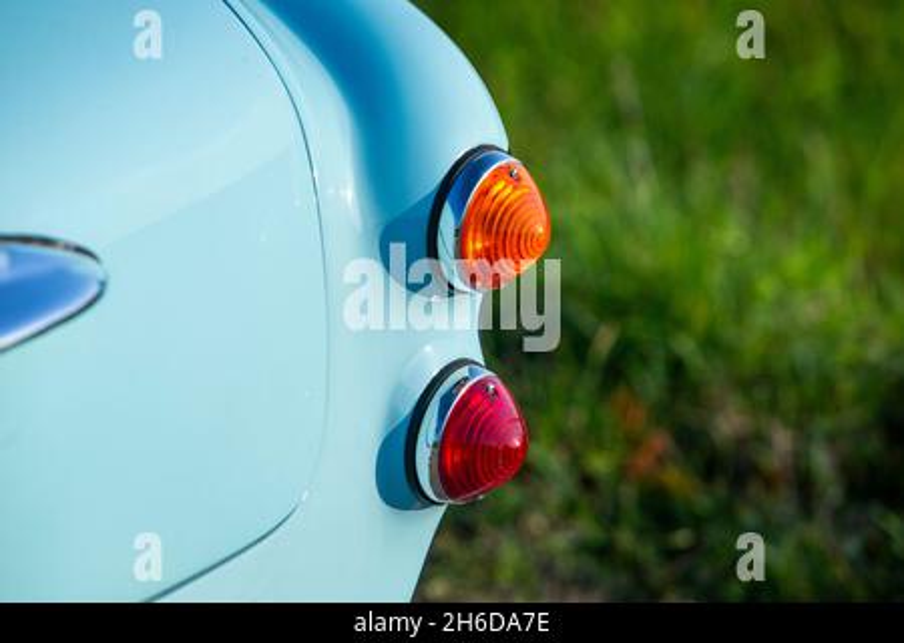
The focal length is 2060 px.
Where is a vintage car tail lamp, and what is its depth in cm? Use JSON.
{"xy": [487, 222], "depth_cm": 103.5}
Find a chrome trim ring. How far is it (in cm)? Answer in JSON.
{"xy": [461, 209], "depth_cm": 102.6}
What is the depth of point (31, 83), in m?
0.924
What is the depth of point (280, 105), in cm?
99.1
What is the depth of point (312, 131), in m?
1.002
